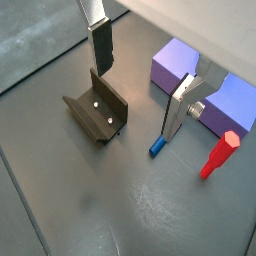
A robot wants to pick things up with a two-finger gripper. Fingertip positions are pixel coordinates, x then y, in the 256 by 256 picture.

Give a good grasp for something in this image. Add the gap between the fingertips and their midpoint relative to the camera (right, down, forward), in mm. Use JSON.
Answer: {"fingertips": [[209, 140], [233, 165]], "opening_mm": 44, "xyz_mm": [154, 30, 248]}

